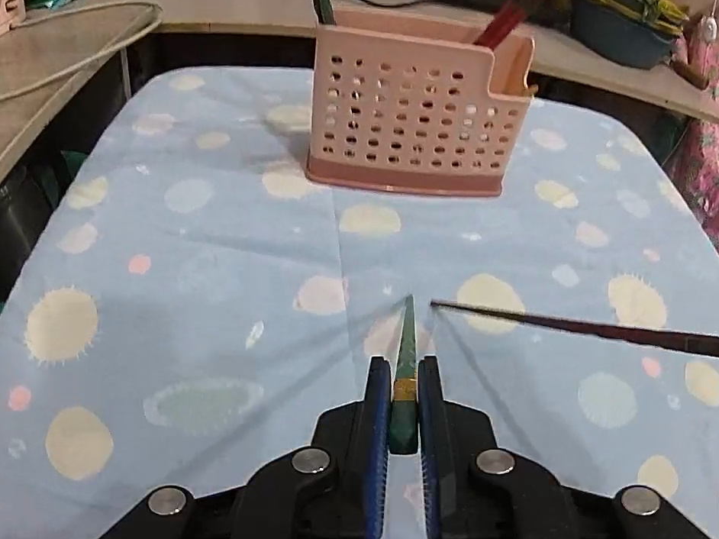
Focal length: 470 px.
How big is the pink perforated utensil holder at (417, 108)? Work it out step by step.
Real size ≈ 15.8 cm
Opposite edges: (407, 193), (430, 18)
Apparent size = √((430 - 407)² + (193 - 18)²) = 177 px
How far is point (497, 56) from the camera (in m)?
0.400
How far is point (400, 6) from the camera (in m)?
0.726
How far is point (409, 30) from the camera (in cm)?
37.7
